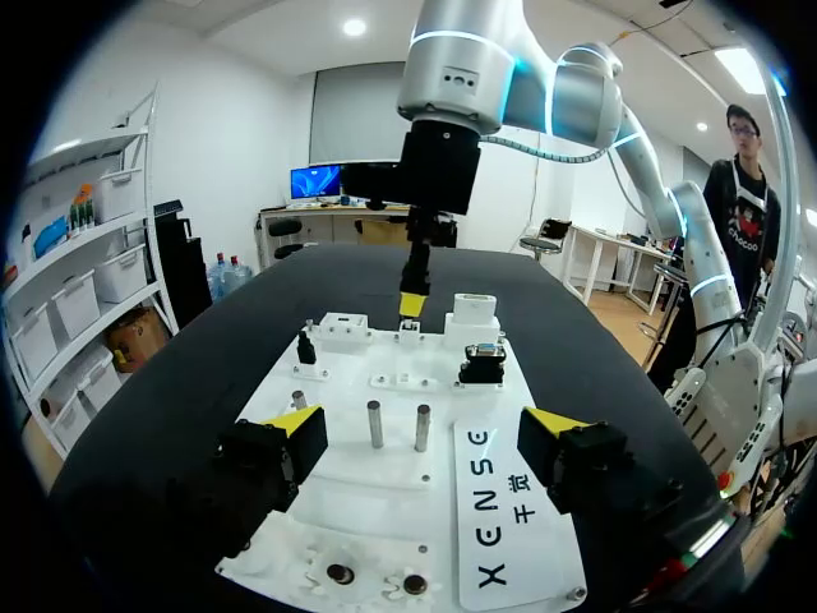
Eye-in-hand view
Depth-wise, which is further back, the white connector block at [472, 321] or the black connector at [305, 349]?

I'd go with the white connector block.

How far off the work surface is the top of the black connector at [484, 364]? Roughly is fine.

It reaches 5 centimeters.

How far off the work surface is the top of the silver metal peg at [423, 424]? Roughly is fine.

Its top is 5 centimeters up.

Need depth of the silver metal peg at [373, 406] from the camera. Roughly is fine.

Looks like 15 centimeters.

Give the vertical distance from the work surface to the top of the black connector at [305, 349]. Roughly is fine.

Its top is 4 centimeters up.

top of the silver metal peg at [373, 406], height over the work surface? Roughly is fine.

Its top is 5 centimeters up.

